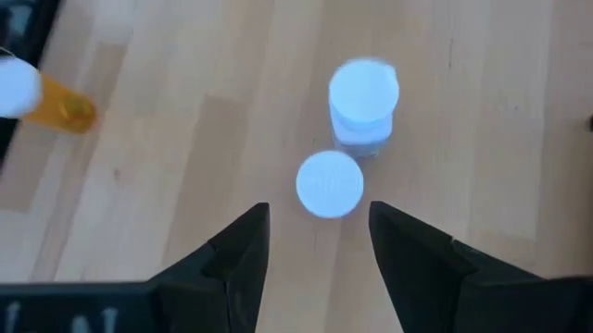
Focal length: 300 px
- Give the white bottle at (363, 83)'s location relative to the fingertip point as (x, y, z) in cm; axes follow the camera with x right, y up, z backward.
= [2.8, 6.5, -5.9]
